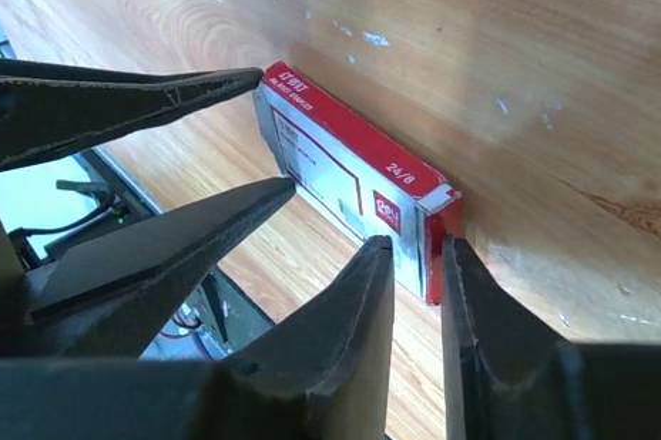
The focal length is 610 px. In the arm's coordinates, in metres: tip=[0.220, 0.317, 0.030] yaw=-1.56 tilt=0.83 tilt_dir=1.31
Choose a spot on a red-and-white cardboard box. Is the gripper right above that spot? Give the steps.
Red-and-white cardboard box: at (378, 191)
Going straight down, the gripper lands at: (405, 239)
Gap right in the image ≈ -0.009 m
Gap up in the image ≈ 0.010 m
Image right, in the arm's axes = (cos(yaw), sin(yaw)) = (cos(-1.56), sin(-1.56)) = (0.011, -1.000)
Image up, in the arm's axes = (-sin(yaw), cos(yaw)) = (1.000, 0.011)
Move = gap right × image right + gap up × image up = -0.009 × (0.011, -1.000) + 0.010 × (1.000, 0.011) = (0.010, 0.009) m
Target = tip + move = (0.220, 0.317) + (0.010, 0.009) = (0.230, 0.326) m
Distance to move = √(0.010² + 0.009²) = 0.013 m
Lined up (within 0.02 m)? 0.013 < 0.02, so yes
